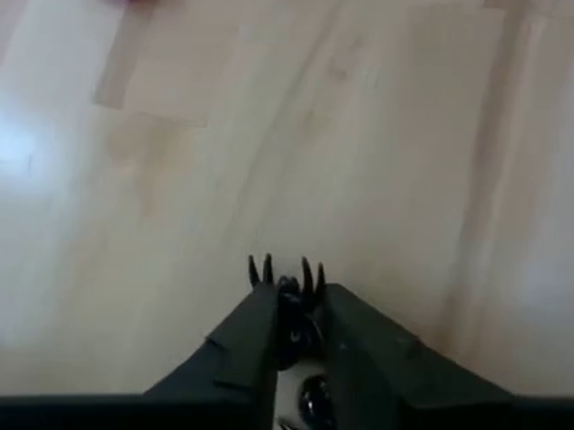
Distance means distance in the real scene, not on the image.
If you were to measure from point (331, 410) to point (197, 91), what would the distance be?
0.093 m

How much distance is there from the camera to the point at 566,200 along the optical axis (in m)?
0.102

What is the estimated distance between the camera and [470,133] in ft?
0.359

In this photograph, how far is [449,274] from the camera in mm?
104

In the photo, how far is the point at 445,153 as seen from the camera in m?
0.110

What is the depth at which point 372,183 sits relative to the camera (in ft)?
0.367

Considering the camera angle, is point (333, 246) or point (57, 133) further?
point (57, 133)

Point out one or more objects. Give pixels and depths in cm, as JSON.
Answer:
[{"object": "black spider", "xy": [289, 281], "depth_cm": 11.0}]

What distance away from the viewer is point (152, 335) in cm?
11.6

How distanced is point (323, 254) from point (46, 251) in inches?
3.31

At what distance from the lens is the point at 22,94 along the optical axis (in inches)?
5.65

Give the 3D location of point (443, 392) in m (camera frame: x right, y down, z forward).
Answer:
(0.021, 0.024, 0.059)

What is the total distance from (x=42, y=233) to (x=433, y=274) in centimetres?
11.3

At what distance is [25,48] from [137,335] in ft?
0.355

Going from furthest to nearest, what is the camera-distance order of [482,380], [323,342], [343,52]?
[343,52] → [323,342] → [482,380]

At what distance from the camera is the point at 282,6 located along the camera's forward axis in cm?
12.8

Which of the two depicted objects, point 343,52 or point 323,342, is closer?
point 323,342

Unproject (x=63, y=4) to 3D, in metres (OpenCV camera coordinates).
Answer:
(-0.077, -0.072, 0.148)
